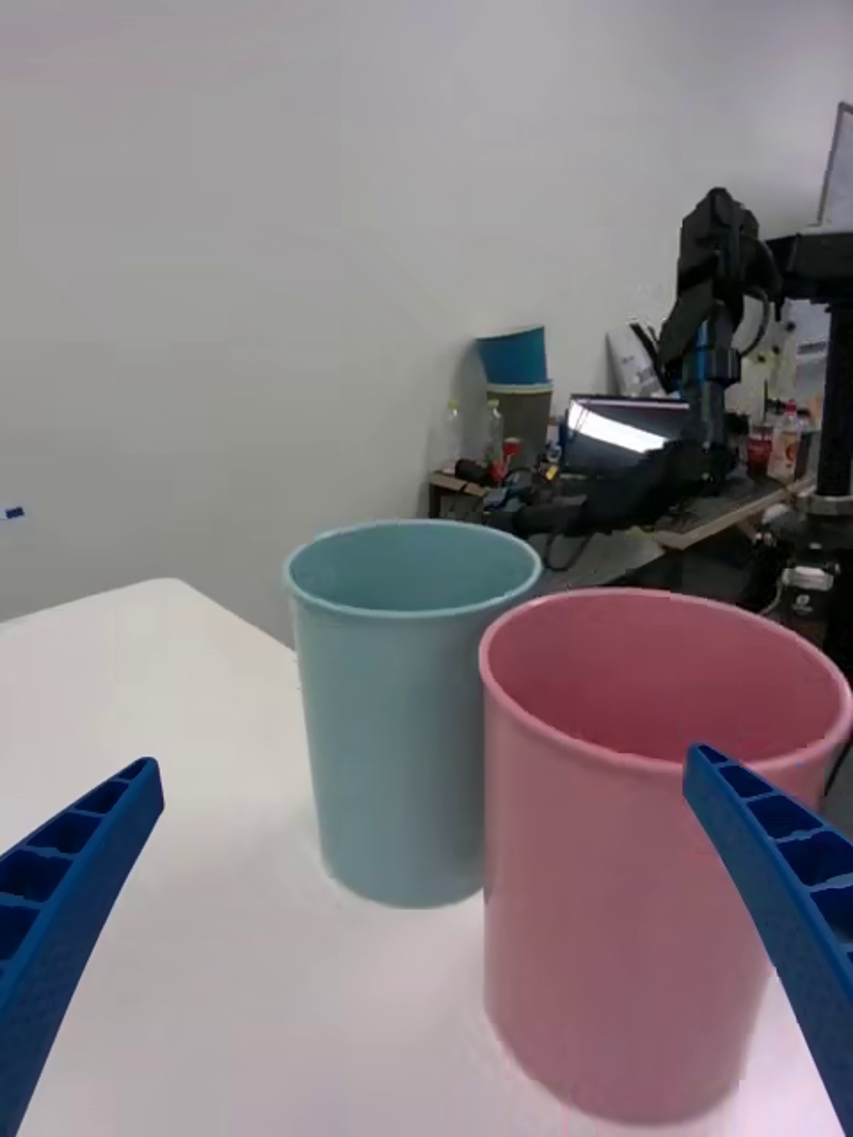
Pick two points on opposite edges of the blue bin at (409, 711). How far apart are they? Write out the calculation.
True size ≈ 26.4 cm
Edge pixels: (350, 889), (423, 521)
Size in pixels = √((423 - 350)² + (889 - 521)²) = 375 px
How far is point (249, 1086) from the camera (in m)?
0.359
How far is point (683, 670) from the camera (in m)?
0.391
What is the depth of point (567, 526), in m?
0.667
